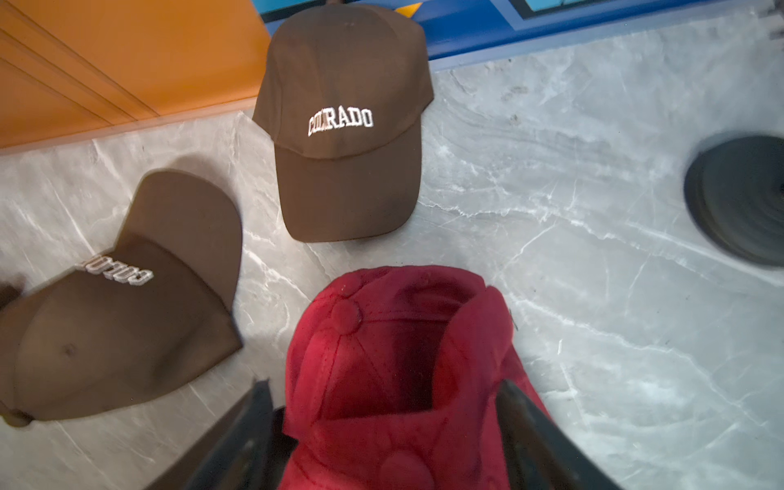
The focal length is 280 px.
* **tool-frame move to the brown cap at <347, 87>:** 3.4cm to the left, 9.1cm up, 20.9cm forward
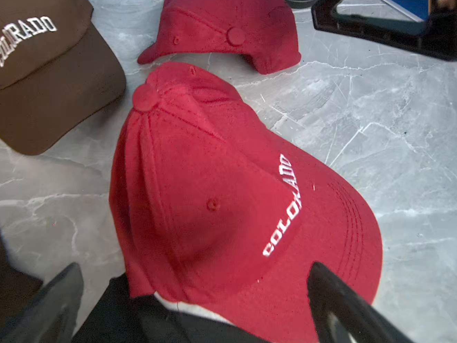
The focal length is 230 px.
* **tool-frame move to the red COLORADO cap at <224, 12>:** 2.4cm to the right, 9.2cm up, 17.3cm forward
